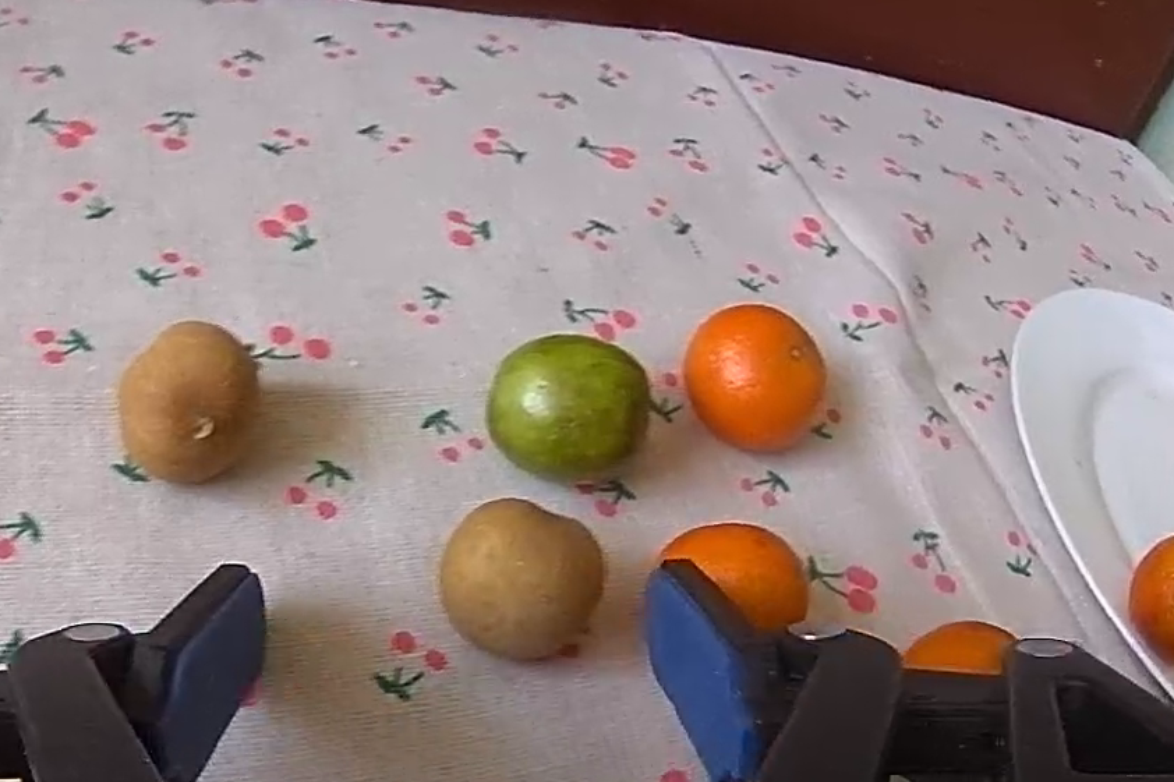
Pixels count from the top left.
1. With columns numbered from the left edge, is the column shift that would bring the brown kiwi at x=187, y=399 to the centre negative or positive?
Positive.
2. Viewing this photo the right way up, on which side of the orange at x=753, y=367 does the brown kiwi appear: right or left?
Left.
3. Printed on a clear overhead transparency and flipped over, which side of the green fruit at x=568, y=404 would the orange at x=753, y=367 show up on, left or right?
Left.
